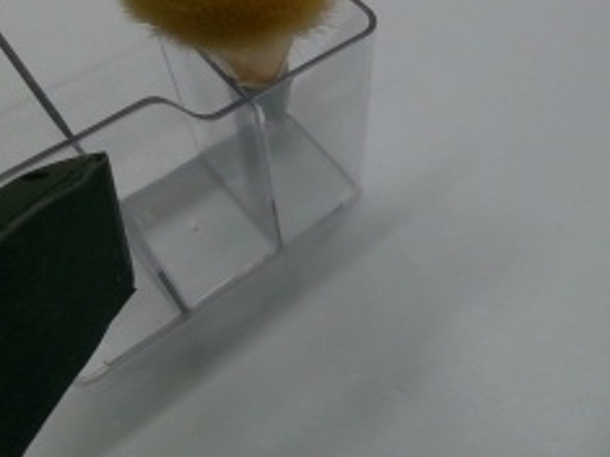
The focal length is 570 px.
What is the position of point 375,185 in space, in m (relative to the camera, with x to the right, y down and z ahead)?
(0.029, -0.018, 0.231)

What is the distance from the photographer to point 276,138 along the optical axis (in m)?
0.160

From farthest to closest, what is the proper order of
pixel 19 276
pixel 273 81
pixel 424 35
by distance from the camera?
pixel 424 35, pixel 273 81, pixel 19 276

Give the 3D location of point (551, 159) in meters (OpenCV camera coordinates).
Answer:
(0.106, -0.030, 0.232)

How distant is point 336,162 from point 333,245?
0.036 meters

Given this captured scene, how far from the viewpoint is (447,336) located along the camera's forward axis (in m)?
0.198

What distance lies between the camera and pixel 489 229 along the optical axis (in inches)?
8.57

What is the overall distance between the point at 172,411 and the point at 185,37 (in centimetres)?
14.5

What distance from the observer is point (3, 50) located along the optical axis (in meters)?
0.276

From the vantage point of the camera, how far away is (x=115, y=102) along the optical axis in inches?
10.19

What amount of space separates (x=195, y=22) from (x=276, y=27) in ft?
0.034

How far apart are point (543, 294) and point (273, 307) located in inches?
3.96

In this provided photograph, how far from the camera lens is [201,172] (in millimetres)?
234

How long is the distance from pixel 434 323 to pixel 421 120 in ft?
0.308

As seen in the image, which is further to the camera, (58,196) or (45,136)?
(45,136)

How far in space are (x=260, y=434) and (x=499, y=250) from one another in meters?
0.111

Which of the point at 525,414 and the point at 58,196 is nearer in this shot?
the point at 58,196

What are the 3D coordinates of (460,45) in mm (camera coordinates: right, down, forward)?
(76, -89, 268)

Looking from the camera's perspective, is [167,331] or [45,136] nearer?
[167,331]

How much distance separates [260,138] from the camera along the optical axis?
156 mm

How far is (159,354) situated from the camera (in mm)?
202

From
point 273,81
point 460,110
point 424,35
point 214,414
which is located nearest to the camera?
point 273,81

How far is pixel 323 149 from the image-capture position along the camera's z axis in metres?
0.183
